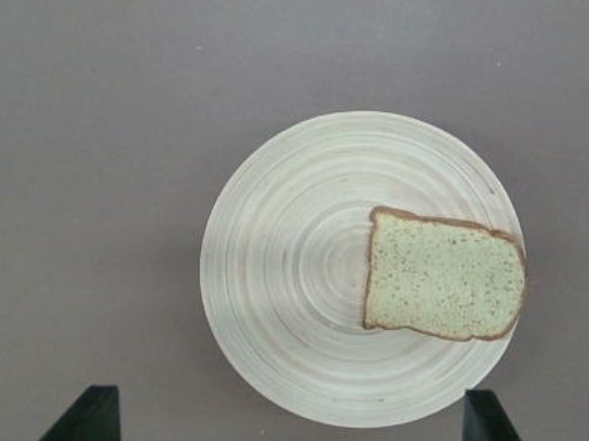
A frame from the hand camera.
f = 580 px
For someone facing the lens head-on, which arm, left or right, would have to reach across their body to touch the bread at <445, 275>?
Answer: right
A person stands in front of the camera, facing it. Which of their hands, right or left, is nearer to the bread at <445, 275>?
Answer: left
